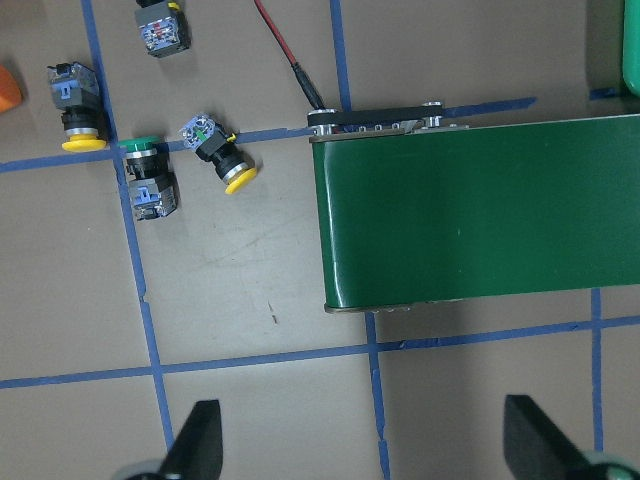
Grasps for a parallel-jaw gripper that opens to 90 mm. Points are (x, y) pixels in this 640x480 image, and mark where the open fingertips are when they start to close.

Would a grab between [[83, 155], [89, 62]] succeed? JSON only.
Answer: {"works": true}

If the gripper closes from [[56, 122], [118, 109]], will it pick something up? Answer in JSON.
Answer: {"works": true}

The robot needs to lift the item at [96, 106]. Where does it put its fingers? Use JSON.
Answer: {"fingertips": [[54, 118], [117, 100]]}

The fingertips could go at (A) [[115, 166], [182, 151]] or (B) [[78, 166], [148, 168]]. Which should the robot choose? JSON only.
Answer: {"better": "A", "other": "finger_hits_object"}

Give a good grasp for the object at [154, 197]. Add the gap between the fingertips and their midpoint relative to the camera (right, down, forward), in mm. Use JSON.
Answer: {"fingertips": [[139, 134], [165, 221]], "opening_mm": 90, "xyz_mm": [-172, -64, 471]}

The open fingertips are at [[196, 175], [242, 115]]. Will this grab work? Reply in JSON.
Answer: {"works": true}

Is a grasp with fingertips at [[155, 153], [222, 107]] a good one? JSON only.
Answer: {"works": false, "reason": "blocked"}

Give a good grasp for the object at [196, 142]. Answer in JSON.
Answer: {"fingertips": [[202, 170], [245, 130]]}

